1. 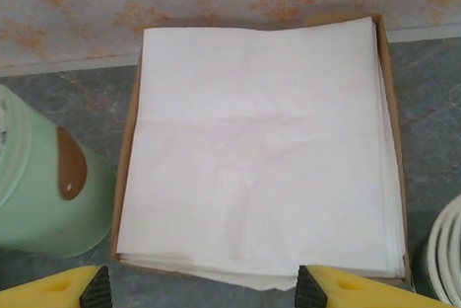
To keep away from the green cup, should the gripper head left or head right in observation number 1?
right
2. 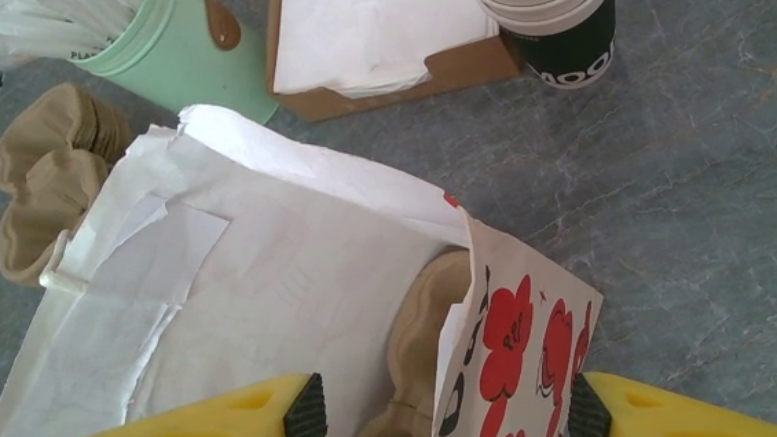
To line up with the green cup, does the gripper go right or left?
left
